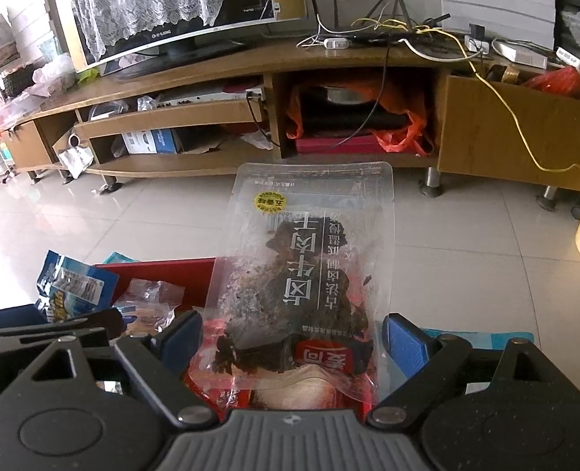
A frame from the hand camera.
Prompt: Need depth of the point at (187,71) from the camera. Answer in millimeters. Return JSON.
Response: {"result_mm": 760}

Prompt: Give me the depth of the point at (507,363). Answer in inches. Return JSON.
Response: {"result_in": 2.6}

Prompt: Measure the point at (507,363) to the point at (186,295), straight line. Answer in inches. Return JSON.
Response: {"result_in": 12.4}

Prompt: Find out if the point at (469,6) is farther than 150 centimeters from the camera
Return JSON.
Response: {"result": false}

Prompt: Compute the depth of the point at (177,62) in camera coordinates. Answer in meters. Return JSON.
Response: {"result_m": 0.843}

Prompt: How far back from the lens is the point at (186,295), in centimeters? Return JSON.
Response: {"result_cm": 33.2}

